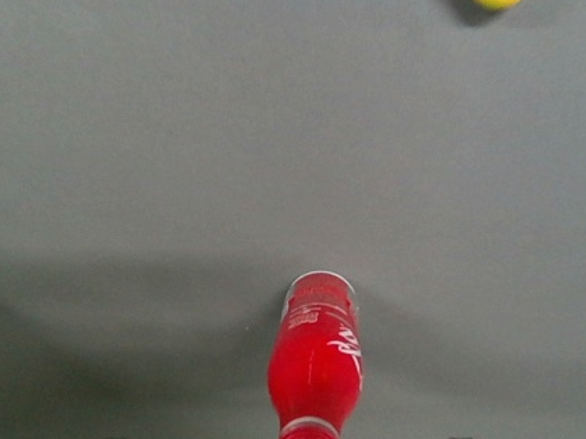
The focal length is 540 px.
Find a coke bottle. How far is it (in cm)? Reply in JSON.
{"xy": [316, 382], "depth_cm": 24.0}
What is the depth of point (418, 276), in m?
0.384
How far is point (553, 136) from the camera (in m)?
0.353
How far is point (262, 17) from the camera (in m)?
0.332
